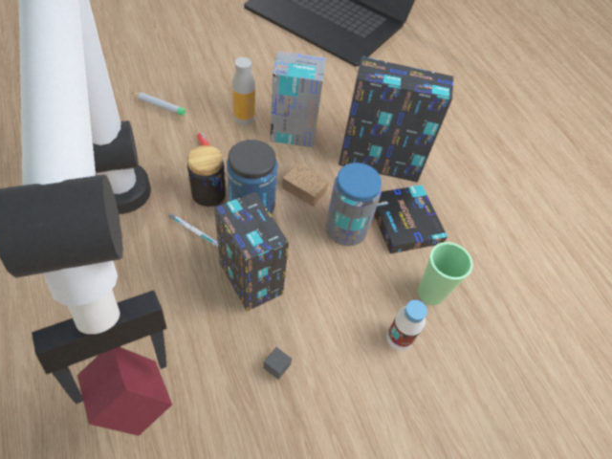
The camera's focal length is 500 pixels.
- Any idea how far the box at x=408, y=220 is from the block at x=277, y=362 in centimeters? Return JSON.
- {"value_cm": 35.3}
- Find the difference in distance from the camera, the spot at x=268, y=14 versus the block at x=277, y=362. Give it in centimeters. Return JSON.
- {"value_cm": 51.9}
- I want to know how far the pen at x=193, y=229 is from the spot at x=465, y=114. Give it in centimeters. Return JSON.
- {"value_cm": 65.9}
- Depth check: is the spot at x=465, y=114 in front of the box at x=408, y=220 from the camera's point of view? Return JSON.
- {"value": false}
- What is the depth value of the pen at x=193, y=229 in centimeters? Return JSON.
- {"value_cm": 86.8}
